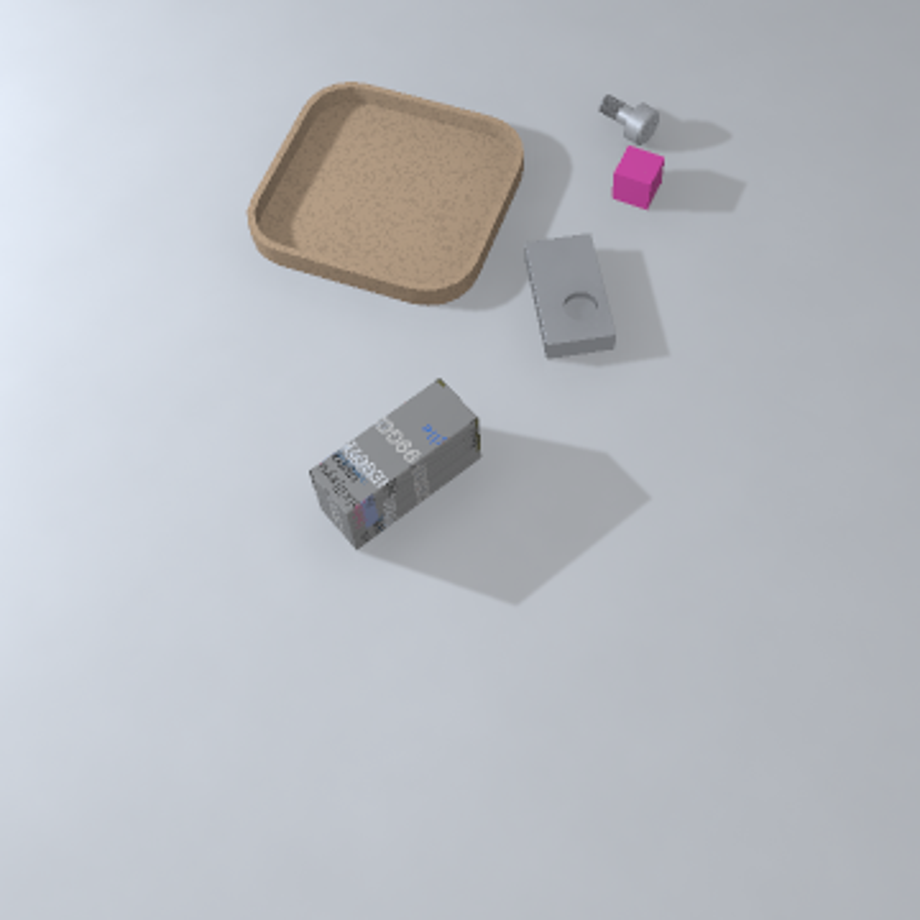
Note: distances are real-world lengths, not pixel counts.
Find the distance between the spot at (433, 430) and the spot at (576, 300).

Roughly 7in.

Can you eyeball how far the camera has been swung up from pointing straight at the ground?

Roughly 28°.

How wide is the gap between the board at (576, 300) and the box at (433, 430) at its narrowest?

Roughly 3in.

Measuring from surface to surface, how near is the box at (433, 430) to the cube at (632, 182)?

Roughly 9in.

